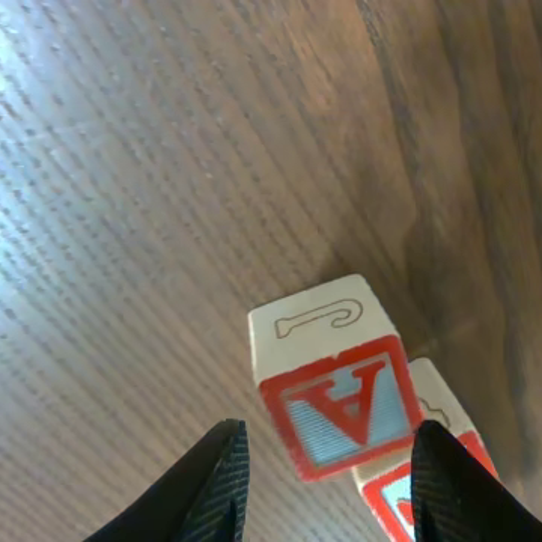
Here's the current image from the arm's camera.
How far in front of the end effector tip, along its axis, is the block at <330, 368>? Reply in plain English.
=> Along the gripper's pointing direction, the block at <330, 368> lies ahead of the fingertips by 0.8 centimetres.
